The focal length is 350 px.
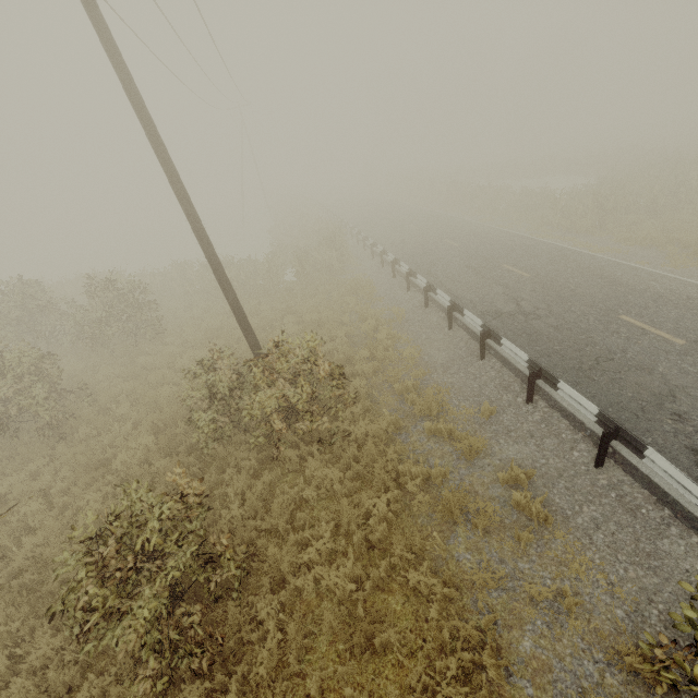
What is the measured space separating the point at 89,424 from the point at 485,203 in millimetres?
27986

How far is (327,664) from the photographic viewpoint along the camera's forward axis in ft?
15.2

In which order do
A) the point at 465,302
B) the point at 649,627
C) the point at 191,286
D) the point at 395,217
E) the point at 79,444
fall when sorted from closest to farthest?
the point at 649,627
the point at 79,444
the point at 465,302
the point at 191,286
the point at 395,217

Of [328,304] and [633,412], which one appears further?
[328,304]

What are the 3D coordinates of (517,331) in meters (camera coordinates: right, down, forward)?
(4.97, -0.53, 10.30)

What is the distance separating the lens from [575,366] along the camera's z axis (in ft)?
27.6

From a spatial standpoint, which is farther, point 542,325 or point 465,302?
point 465,302

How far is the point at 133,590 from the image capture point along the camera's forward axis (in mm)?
4266

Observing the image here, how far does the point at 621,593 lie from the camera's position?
15.0 feet

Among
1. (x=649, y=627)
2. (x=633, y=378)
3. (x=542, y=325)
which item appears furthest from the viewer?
(x=542, y=325)

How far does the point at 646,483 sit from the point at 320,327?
34.5ft

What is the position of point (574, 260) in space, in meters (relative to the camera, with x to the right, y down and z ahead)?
(9.21, -3.63, 14.27)

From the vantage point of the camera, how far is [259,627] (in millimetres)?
5156

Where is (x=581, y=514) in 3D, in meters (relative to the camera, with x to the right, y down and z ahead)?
(3.73, 2.65, 5.59)

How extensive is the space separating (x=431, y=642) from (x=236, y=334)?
448 inches

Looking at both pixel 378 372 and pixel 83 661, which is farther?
pixel 378 372

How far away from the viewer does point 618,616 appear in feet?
14.5

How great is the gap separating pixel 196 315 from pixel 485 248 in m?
14.5

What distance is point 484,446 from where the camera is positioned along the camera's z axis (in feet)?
22.0

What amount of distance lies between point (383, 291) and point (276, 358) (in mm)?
8855

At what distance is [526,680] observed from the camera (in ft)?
13.4

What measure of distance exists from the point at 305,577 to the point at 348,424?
3258 millimetres

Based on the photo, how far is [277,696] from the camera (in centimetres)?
412
